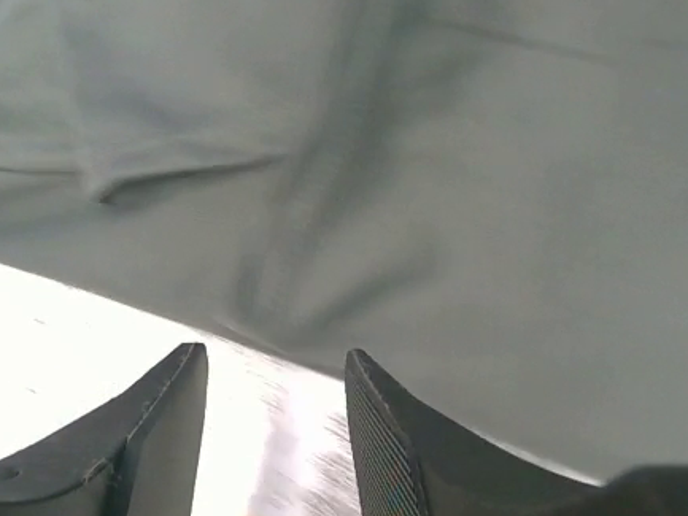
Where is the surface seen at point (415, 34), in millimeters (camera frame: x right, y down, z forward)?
(24, -76, 219)

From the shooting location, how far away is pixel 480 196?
21.0cm

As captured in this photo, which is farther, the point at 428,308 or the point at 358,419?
the point at 428,308

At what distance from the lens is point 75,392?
225 millimetres

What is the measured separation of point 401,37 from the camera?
0.22m

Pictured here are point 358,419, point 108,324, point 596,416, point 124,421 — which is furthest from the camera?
point 108,324

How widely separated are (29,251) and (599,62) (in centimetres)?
21.4

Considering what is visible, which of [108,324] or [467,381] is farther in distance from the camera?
[108,324]

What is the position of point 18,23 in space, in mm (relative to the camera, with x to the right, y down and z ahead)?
(-133, -96, 244)

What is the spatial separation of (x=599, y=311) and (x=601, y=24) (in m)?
0.09

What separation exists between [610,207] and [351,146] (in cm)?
8.4

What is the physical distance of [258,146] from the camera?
223mm

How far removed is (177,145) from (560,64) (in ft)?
0.44

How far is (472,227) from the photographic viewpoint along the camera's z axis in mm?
209

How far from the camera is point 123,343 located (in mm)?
224

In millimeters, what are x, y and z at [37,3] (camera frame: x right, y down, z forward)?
(-123, -103, 242)

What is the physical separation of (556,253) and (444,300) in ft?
0.12

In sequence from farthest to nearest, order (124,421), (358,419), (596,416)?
(596,416) > (358,419) > (124,421)

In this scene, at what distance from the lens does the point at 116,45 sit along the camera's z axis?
23.7cm

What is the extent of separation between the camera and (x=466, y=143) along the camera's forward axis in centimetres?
21.2

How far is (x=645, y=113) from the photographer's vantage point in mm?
205

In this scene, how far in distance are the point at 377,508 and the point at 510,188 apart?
137mm

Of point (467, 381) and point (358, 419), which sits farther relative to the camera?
point (467, 381)
